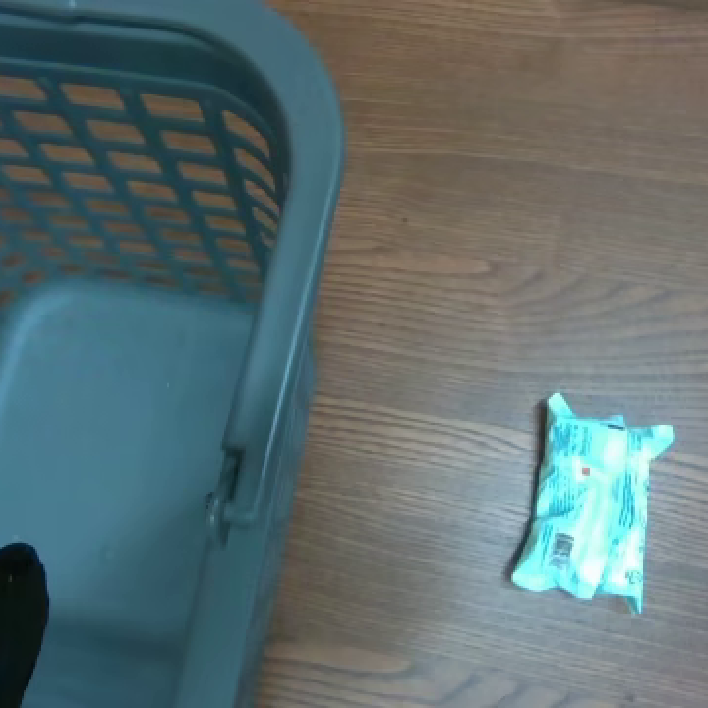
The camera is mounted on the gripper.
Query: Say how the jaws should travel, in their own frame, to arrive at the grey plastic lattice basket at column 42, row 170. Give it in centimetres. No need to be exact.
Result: Left 17 centimeters / up 2 centimeters / forward 26 centimeters
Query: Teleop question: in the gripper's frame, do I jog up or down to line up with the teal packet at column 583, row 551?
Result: Down
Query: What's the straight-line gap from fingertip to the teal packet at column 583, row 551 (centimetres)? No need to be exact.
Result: 34 centimeters
